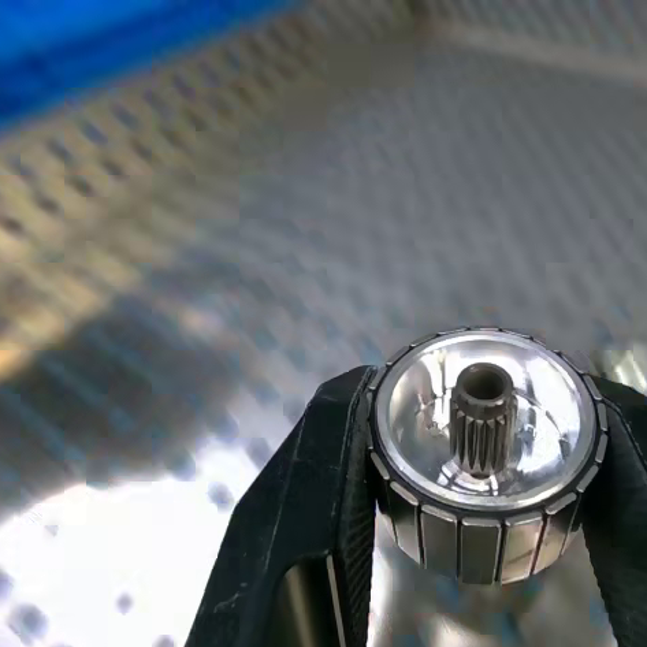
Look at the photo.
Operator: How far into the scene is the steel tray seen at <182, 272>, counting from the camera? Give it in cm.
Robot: Somewhere near 20.5 cm.
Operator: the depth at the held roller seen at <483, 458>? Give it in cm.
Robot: That's 7.7 cm.
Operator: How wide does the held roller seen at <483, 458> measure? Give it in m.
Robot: Close to 0.033 m.
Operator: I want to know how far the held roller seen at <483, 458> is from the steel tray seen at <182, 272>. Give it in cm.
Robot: Just about 16.4 cm.
